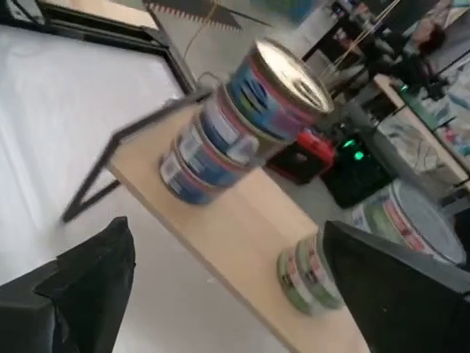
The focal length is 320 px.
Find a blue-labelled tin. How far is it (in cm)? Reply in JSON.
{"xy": [212, 166], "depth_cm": 30.0}
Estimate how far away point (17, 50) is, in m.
0.53
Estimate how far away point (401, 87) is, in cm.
252.6
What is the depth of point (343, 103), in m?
2.78
